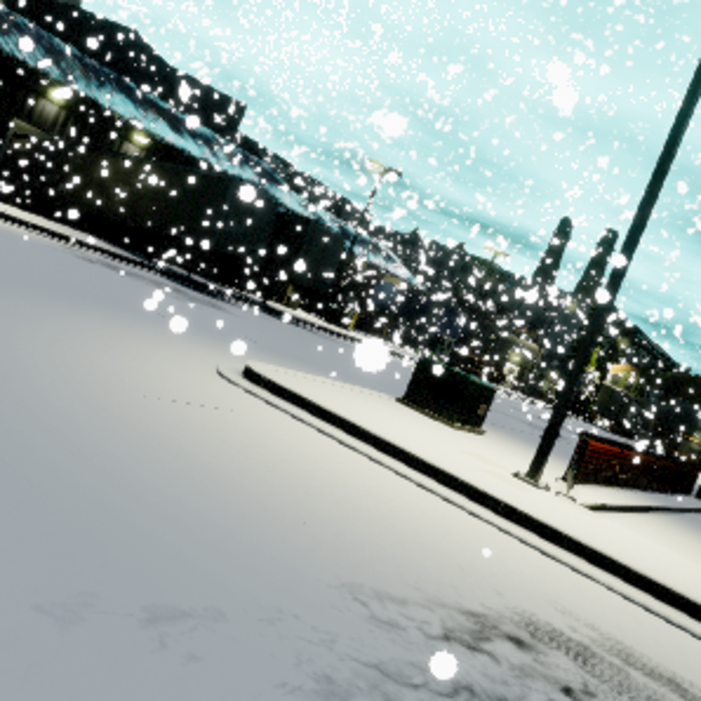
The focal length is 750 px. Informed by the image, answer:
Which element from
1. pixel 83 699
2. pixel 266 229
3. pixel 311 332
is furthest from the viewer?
pixel 311 332

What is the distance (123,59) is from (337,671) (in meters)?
42.3

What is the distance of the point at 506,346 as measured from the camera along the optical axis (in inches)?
2890

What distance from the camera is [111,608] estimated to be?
3.65 metres

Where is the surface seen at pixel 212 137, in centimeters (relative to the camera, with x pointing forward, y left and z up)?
(4508, 779, 1239)

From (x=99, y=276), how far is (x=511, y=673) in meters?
17.4

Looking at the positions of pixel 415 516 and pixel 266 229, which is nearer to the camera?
pixel 415 516

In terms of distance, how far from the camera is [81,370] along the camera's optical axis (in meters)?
8.39

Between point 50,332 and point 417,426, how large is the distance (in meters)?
5.97

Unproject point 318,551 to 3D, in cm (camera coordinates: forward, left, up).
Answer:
(550, 20, -146)

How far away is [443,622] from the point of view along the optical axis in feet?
16.5

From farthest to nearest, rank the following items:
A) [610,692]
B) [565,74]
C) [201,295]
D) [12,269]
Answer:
[201,295]
[12,269]
[565,74]
[610,692]

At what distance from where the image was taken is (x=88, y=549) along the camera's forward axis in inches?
164

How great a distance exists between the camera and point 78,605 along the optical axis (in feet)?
11.7

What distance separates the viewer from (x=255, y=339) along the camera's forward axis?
64.7ft

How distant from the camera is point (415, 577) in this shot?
226 inches

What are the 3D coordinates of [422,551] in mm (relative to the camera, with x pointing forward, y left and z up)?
(6518, -650, -1757)

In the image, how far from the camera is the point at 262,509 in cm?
597

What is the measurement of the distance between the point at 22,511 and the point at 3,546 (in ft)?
1.54

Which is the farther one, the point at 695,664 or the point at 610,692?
the point at 695,664

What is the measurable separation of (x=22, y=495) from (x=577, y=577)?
560 centimetres

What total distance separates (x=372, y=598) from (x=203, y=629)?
4.99 feet

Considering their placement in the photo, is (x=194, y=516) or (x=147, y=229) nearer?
(x=194, y=516)
